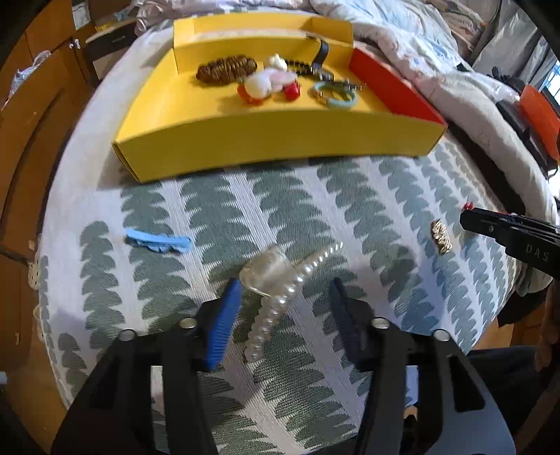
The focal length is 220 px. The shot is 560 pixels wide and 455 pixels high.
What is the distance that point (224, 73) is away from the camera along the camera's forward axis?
237 millimetres

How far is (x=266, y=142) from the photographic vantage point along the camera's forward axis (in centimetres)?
17.0

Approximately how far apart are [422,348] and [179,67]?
1.449 feet

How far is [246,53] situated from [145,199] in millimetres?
295

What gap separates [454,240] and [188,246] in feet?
0.917

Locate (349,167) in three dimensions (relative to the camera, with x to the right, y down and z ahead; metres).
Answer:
(0.069, -0.062, 0.206)

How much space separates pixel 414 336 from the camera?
67mm

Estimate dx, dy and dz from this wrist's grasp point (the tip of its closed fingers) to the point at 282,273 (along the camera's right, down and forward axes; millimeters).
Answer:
(1, -3, 18)

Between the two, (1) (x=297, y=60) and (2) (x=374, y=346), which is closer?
(2) (x=374, y=346)

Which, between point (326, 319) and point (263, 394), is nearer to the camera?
point (263, 394)

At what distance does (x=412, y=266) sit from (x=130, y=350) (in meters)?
0.219

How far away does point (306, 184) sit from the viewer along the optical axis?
0.655 feet

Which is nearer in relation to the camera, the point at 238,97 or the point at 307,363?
the point at 307,363

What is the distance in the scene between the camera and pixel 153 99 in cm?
19.1

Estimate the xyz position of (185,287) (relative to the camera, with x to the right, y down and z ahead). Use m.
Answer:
(-0.073, 0.046, 0.149)

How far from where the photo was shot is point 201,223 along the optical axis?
174 millimetres

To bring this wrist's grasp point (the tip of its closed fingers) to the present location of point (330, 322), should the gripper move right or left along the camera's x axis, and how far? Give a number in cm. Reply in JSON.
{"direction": "right", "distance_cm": 3.8}

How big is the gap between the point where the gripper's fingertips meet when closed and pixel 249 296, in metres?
0.038

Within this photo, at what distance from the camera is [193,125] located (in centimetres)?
13.8

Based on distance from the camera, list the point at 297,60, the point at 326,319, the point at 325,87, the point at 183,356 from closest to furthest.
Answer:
the point at 183,356, the point at 326,319, the point at 325,87, the point at 297,60

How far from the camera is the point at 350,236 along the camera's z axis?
0.184 m

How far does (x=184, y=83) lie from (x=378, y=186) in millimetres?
309

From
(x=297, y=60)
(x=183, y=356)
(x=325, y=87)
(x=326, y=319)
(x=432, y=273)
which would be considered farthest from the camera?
(x=297, y=60)

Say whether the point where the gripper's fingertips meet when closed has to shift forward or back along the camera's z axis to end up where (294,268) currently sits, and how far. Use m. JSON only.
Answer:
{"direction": "forward", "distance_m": 0.022}

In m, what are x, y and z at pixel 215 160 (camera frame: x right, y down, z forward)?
(-0.057, -0.059, 0.175)

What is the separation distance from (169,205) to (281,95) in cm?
18.9

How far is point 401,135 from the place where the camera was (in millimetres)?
183
